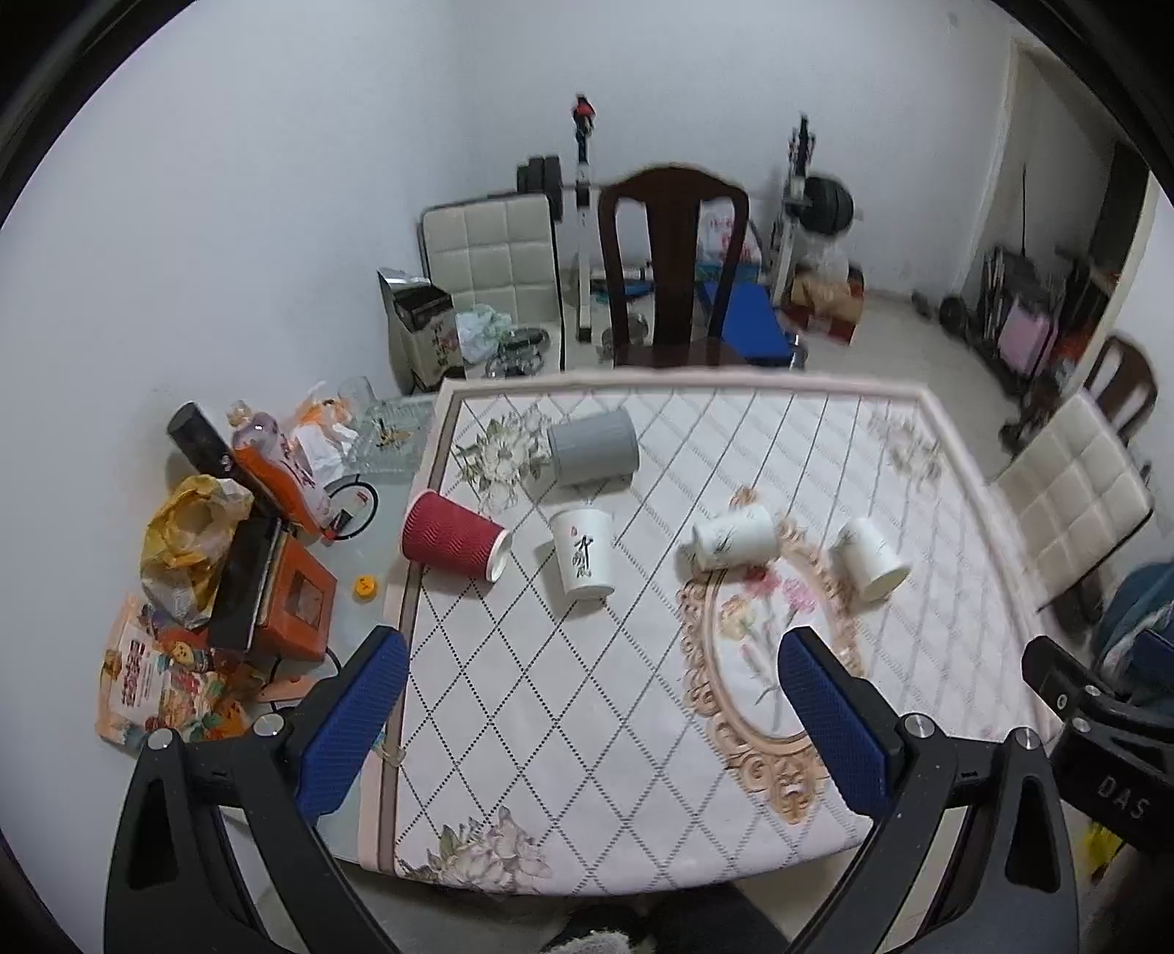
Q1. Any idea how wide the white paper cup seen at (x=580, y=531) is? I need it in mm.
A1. About 60 millimetres, judging by the image.

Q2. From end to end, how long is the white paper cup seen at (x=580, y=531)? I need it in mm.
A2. Best guess, 96 millimetres.

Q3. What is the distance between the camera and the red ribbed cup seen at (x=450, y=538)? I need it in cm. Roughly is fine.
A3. The depth is 47 centimetres.

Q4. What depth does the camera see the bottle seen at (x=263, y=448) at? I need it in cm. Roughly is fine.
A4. Close to 43 centimetres.

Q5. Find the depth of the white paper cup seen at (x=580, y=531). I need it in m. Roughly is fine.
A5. Depth: 0.48 metres.

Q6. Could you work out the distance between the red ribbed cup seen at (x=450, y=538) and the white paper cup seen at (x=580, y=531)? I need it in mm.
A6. Looks like 141 millimetres.

